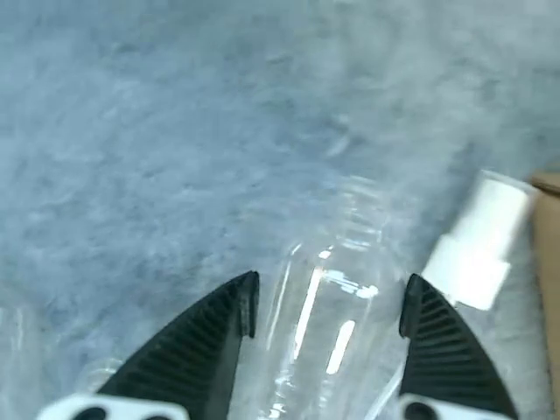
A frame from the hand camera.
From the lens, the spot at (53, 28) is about 12.5 centimetres away.
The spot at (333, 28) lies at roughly 12.3 centimetres from the camera.
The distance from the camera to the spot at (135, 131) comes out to 13.3 centimetres.
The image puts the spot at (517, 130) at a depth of 12.9 centimetres.
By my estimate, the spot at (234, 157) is 13.4 centimetres from the camera.
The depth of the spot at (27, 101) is 13.1 centimetres.
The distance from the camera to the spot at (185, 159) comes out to 13.5 centimetres.
